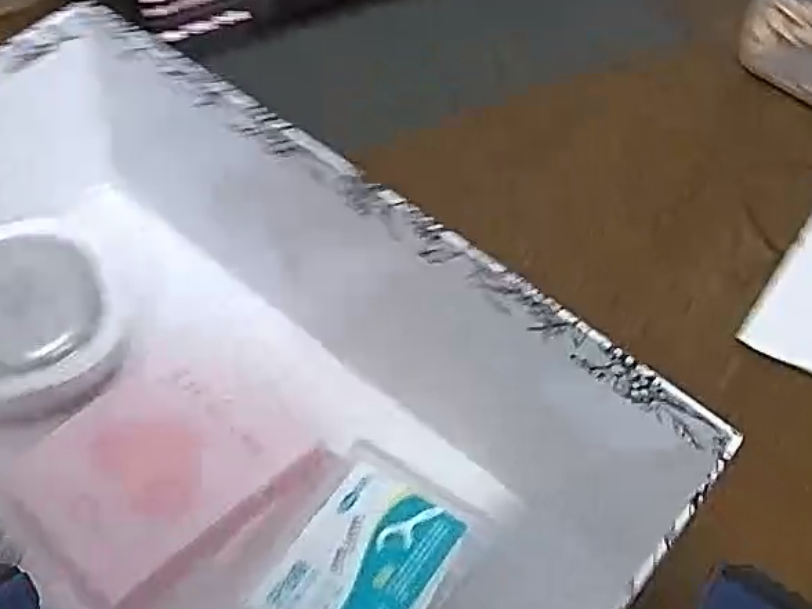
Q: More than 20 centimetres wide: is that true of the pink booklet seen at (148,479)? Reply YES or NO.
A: NO
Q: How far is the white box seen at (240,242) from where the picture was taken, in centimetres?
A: 39.2 centimetres
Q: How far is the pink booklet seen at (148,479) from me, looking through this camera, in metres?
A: 0.348 metres
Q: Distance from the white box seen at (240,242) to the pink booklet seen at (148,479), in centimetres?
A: 9.9 centimetres
